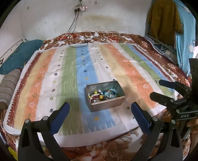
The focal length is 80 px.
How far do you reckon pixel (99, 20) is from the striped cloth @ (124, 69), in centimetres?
roughly 84.9cm
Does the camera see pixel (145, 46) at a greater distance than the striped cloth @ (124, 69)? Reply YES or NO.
YES.
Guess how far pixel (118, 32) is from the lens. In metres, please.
0.994m, roughly.
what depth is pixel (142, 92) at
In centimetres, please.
37.1cm from the camera.
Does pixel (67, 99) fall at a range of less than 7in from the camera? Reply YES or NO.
NO.
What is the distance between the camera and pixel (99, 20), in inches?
The camera is 31.8in from pixel (99, 20).
